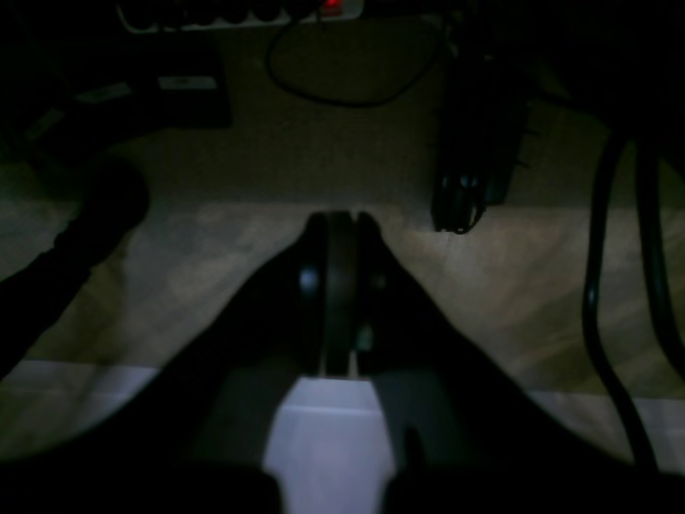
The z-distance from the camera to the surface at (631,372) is 94 centimetres.
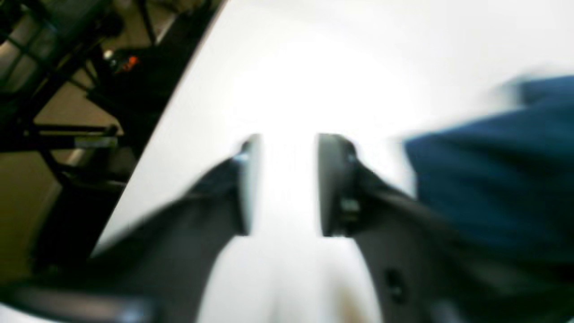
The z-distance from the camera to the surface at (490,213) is 21 centimetres.
